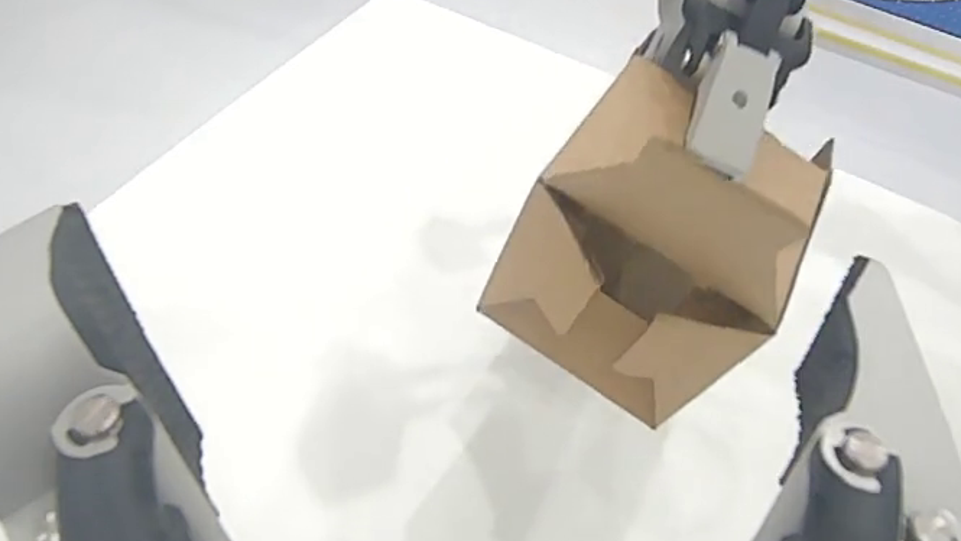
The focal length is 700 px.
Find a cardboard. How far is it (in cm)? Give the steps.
Position in the image: (643, 271)
Edge pixels: (538, 183), (785, 306)
Span in pixels = sqrt((785 - 538)**2 + (306 - 183)**2) = 276 px
Actual span ~ 8.1 cm
Distance = focal length * actual span / span in pixels = 700 * 8.1 / 276 = 20.5 cm
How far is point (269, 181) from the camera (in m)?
0.41
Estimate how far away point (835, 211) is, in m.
0.58
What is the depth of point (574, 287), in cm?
22.0
